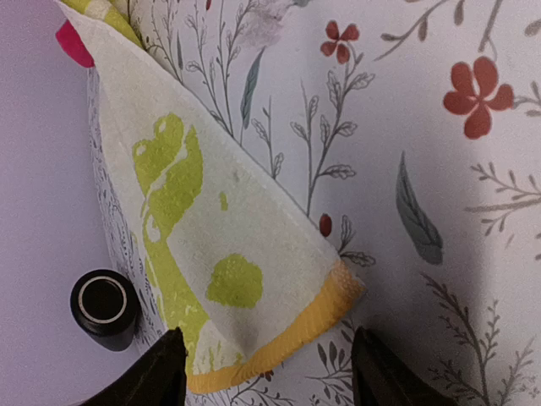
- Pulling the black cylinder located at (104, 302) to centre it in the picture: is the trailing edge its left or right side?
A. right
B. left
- B
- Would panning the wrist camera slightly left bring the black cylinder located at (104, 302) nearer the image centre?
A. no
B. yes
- B
